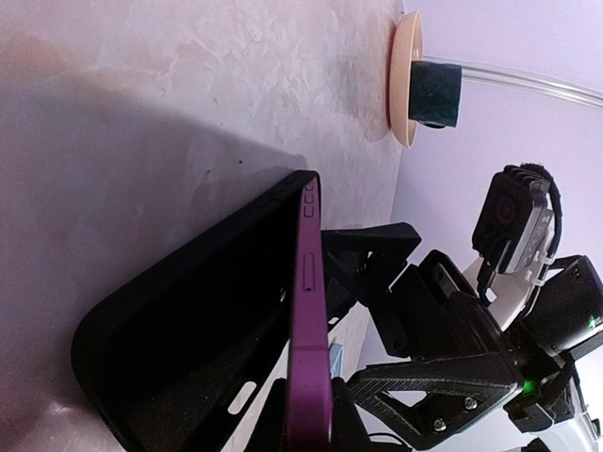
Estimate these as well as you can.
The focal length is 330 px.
the spot at pixel x=534, y=409 distance from lens: 8 in
the spot at pixel x=64, y=158 depth value: 2 in
distance from the spot at pixel x=64, y=158 to the spot at pixel x=534, y=409: 12 in
camera distance the spot at pixel x=506, y=295 minus the spot at pixel x=93, y=434: 4 in
